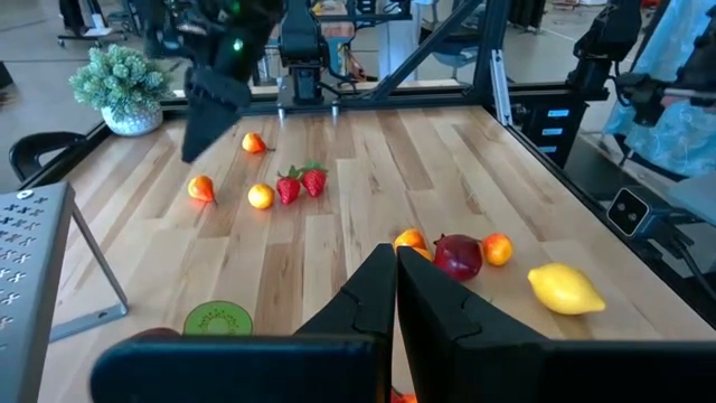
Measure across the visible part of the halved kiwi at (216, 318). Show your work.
Actual size ≈ 4.8 cm
Endpoints: (187, 318), (251, 318)
Size in the image = 251 - 187 = 64 px
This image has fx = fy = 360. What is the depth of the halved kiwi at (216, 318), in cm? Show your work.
Depth = focal length × actual size / size in the image = 360 × 4.8 / 64 = 27.0 cm
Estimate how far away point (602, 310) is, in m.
0.333
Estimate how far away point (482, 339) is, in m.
0.056
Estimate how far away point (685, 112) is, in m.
1.864
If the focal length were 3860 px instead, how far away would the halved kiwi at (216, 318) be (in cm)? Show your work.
Depth = focal length × actual size / size in the image = 3860 × 4.8 / 64 = 289.5 cm
